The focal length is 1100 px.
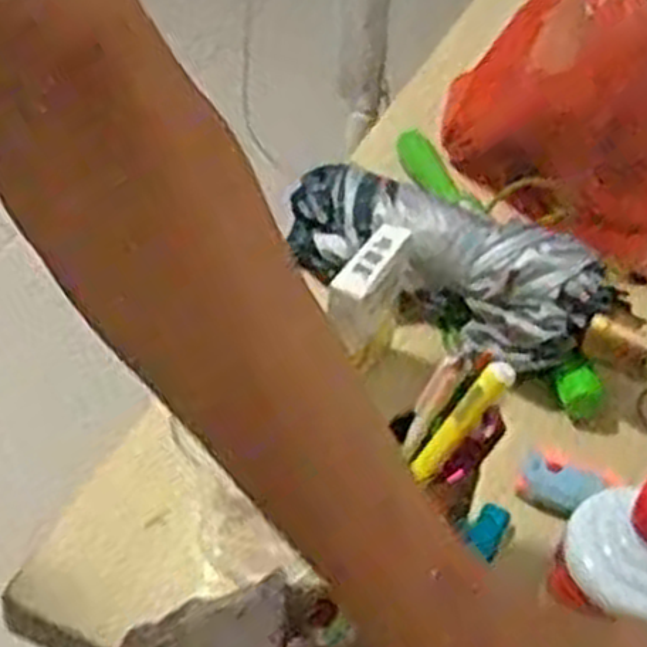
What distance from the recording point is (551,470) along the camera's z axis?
0.731m

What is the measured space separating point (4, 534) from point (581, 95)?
1.825 feet

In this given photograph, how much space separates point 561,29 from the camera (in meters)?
0.884

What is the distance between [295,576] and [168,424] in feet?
0.409

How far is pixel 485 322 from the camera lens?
804 millimetres

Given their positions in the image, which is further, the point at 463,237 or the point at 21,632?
the point at 463,237

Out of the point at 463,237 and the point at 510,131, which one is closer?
the point at 463,237

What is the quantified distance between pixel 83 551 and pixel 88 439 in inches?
2.73

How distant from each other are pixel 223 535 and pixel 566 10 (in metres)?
0.499

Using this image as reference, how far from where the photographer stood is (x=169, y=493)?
683 mm

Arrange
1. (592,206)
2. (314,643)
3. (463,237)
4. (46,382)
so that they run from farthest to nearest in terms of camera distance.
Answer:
1. (592,206)
2. (463,237)
3. (46,382)
4. (314,643)

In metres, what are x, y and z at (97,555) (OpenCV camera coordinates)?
(-0.138, 0.141, 0.672)

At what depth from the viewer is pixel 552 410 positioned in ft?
2.603

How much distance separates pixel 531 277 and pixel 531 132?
22.2 cm

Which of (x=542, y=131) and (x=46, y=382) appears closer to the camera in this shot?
(x=46, y=382)

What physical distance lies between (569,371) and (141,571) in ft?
1.083

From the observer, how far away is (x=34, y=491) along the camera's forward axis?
2.239 feet

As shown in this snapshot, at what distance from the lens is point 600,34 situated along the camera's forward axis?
858 mm

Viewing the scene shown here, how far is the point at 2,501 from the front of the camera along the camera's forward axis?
684mm

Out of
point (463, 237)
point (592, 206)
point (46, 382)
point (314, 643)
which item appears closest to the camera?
point (314, 643)

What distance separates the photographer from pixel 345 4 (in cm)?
157.9

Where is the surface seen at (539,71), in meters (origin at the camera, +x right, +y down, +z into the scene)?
(0.180, -0.210, 0.916)

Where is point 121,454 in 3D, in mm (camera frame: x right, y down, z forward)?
(-127, 82, 690)
